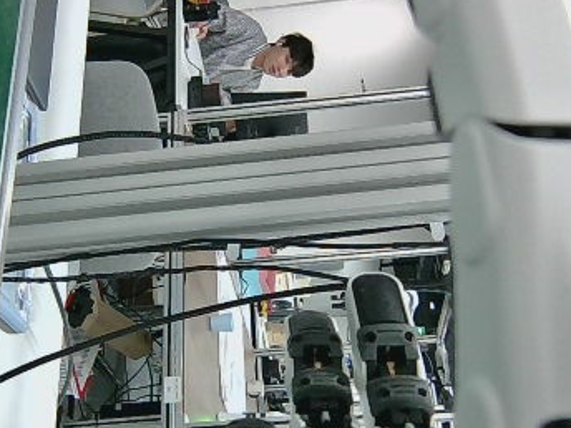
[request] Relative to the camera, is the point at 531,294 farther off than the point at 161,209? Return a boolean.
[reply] false
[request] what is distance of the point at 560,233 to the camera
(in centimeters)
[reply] 7.4 cm
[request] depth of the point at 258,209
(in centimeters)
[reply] 48.8 cm
